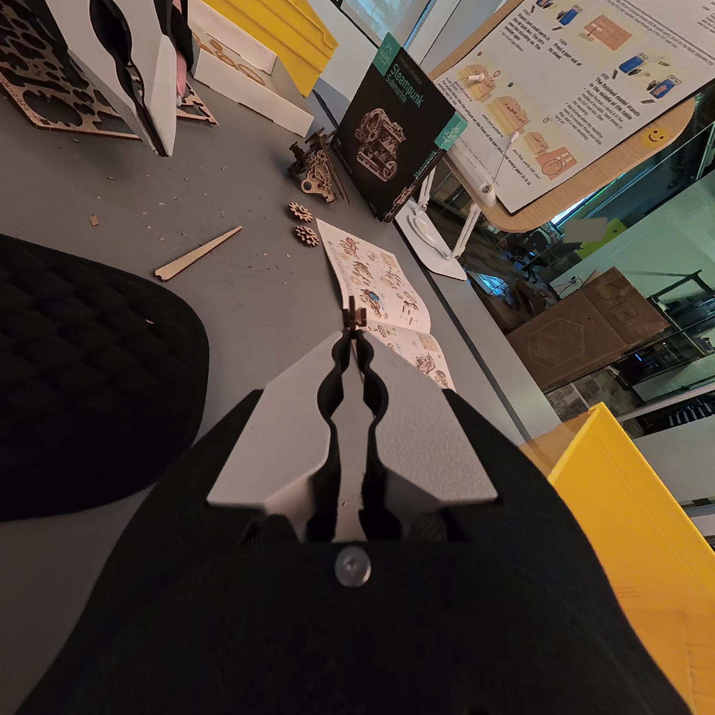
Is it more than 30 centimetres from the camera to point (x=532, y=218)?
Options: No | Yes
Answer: Yes
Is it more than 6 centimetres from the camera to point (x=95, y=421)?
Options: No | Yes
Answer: Yes
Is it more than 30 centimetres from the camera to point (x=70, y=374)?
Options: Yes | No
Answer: No
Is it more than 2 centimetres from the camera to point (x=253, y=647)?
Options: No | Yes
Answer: Yes
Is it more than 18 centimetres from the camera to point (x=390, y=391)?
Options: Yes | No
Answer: No
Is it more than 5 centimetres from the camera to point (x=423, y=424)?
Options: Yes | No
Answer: Yes
